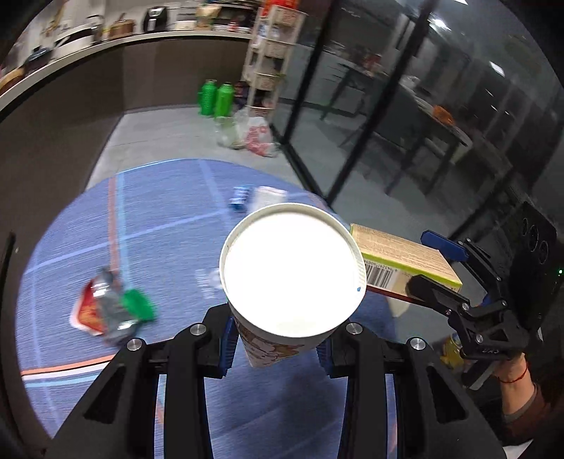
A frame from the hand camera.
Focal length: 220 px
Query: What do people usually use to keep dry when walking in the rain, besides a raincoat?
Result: An umbrella
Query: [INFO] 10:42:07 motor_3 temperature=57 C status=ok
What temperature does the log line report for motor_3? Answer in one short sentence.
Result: The log reports a temperature of 57 C.
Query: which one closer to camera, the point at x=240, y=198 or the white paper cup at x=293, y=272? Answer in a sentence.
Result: The white paper cup is nearer.
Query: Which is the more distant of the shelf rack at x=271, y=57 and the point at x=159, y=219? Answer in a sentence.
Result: The shelf rack is further away.
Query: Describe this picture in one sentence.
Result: Two black robotic grippers hold objects above a blue-covered table in a room with a kitchen counter and glass panels behind.
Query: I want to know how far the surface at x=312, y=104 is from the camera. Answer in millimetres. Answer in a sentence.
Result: It's roughly 1206 millimeters from the lens.
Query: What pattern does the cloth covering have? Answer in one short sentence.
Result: It has stripes running across it in more than one direction.
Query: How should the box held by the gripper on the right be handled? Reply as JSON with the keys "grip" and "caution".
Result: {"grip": "hold it gently by two opposite sides", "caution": "avoid squeezing hard enough to crush it"}
